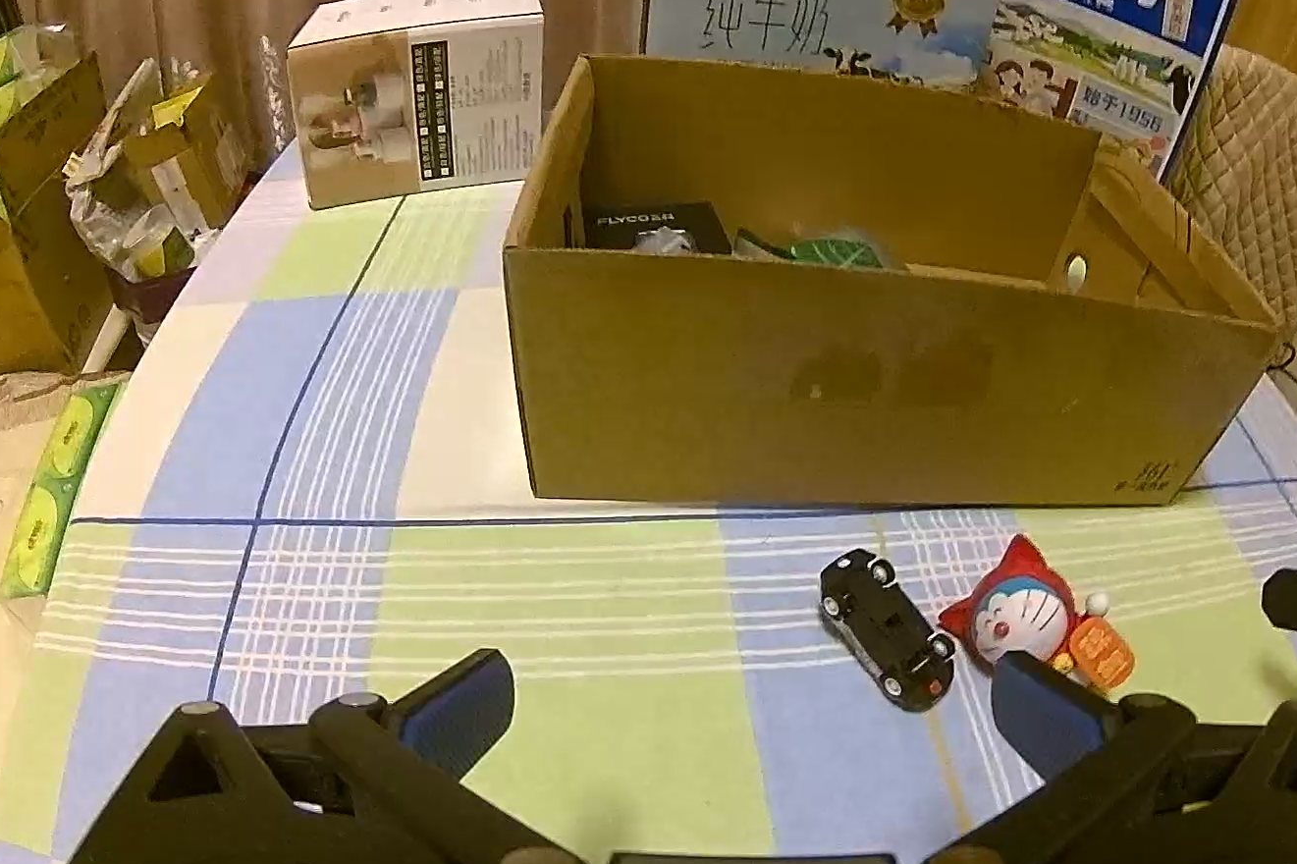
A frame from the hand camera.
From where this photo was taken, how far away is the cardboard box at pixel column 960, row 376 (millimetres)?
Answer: It's roughly 273 mm from the lens.
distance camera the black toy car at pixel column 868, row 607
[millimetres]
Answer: It's 276 mm away.
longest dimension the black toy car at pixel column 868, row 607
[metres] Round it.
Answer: Maybe 0.07 m.
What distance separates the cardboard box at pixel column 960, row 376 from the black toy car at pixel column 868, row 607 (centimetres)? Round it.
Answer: Roughly 10 cm.
